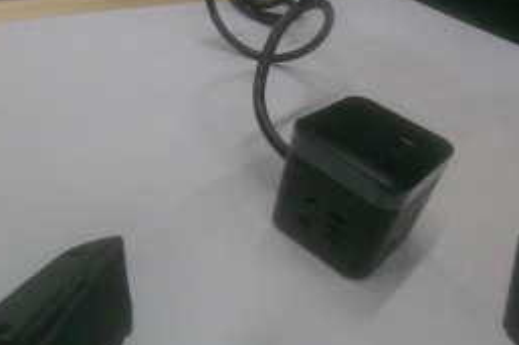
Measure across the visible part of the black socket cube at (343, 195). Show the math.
Actual size: about 7.7 cm
Opposite edges: (313, 251), (389, 111)
Size in pixels = sqrt((389 - 313)^2 + (251 - 111)^2) = 159 px
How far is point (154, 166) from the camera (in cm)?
24.3
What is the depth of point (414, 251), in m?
0.233
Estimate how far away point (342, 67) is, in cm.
39.2
